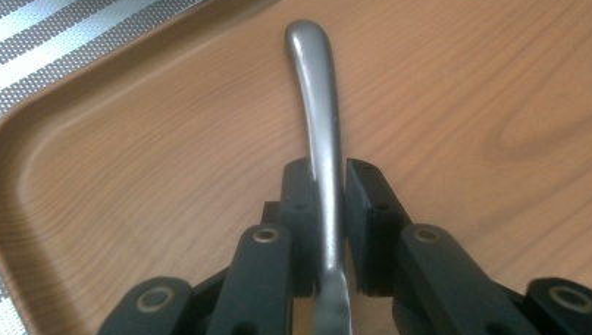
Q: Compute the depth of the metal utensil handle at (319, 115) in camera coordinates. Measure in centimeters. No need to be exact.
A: Its depth is about 11 centimeters.
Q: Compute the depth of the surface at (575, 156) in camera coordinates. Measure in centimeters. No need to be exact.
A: Its depth is about 13 centimeters.
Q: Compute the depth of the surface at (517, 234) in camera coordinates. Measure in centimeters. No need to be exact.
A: Its depth is about 12 centimeters.
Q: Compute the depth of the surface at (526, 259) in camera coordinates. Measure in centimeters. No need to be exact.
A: Its depth is about 12 centimeters.
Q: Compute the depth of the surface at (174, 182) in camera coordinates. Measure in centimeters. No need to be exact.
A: Its depth is about 12 centimeters.
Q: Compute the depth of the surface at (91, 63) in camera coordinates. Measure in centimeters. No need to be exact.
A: Its depth is about 12 centimeters.
